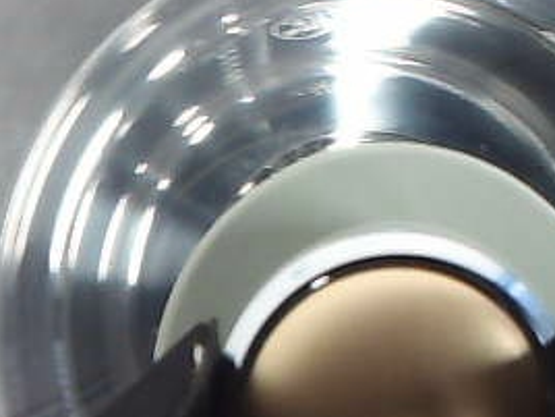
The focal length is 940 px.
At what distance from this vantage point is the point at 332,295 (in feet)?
0.38

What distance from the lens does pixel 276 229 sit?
13.5 centimetres

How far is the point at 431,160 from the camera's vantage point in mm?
139

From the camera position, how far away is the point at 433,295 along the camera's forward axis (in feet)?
0.38

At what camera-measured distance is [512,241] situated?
5.25 inches

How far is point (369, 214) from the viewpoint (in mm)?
129

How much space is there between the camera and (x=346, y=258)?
0.12 meters

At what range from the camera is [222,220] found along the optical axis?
0.15 m

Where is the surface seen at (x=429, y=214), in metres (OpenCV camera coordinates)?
(0.021, 0.001, 0.129)

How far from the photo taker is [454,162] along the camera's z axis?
14.1cm
